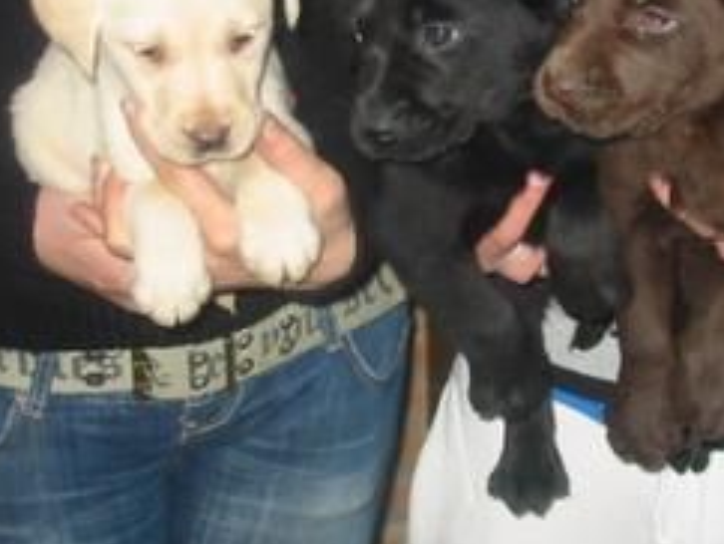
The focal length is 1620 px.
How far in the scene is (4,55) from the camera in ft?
4.32

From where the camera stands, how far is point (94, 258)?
49.2 inches

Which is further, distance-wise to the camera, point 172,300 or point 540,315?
point 540,315

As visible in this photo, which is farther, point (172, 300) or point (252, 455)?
point (252, 455)

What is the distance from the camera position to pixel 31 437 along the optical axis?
137cm

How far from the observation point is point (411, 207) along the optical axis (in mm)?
1390

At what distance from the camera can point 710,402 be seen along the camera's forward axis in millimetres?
1276

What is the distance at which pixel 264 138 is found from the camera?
127cm

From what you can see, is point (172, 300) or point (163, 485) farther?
point (163, 485)

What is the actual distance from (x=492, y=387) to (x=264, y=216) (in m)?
0.27

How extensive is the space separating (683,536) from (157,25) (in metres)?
0.61

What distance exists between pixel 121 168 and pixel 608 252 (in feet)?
1.36

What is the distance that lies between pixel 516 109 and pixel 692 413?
29 centimetres

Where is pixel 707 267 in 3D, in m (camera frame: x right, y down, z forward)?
(0.30, 0.00, 1.39)

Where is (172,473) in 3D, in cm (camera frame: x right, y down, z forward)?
(-17, 18, 146)

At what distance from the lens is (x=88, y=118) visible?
1.29 m

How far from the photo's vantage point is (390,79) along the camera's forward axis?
4.22 ft

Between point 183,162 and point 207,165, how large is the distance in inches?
1.3

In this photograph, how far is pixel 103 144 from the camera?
127cm

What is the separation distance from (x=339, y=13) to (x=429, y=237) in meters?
0.21

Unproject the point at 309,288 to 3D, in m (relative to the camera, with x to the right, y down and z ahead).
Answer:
(-0.04, 0.01, 1.34)
